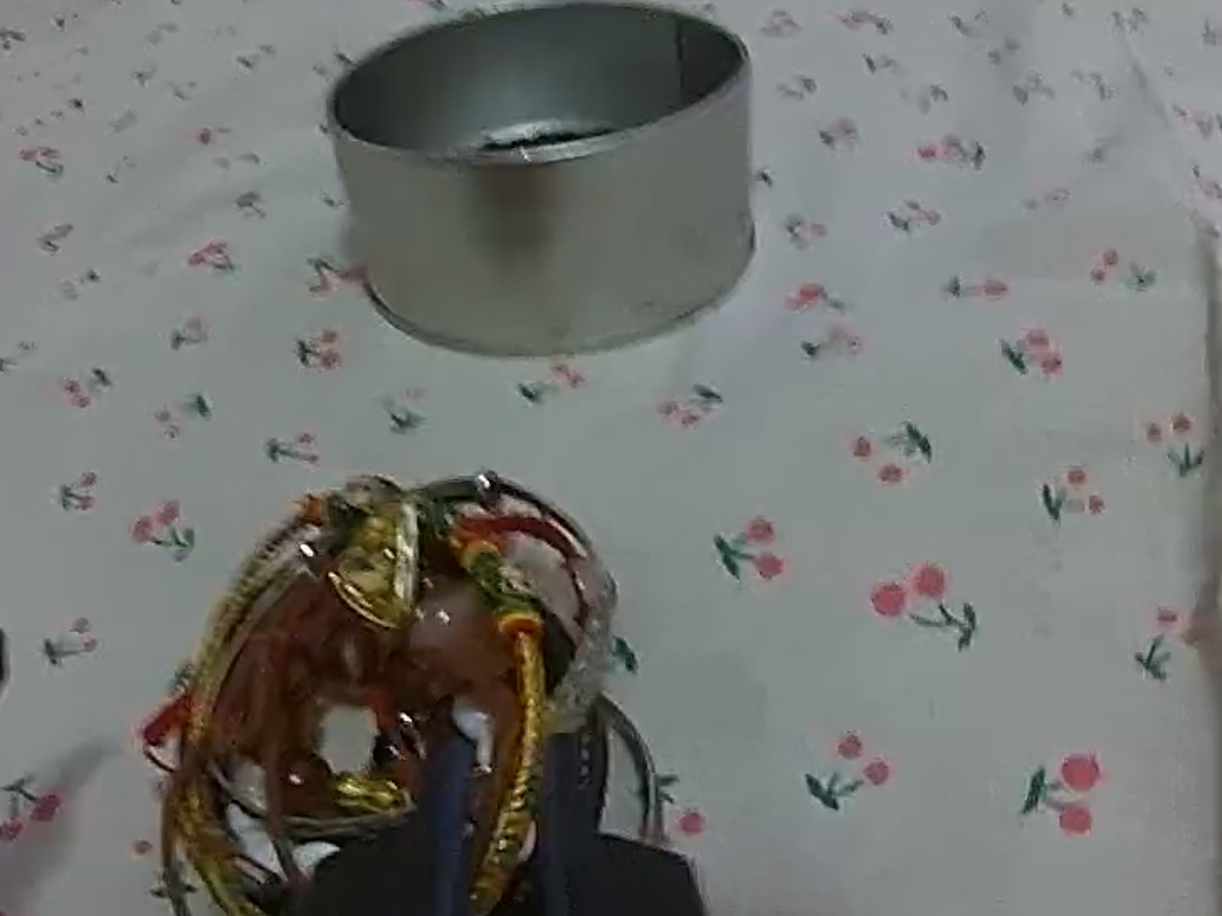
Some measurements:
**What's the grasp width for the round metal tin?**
9.1 cm

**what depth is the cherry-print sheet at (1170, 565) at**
15.4 cm

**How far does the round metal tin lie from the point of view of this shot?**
20.2 cm

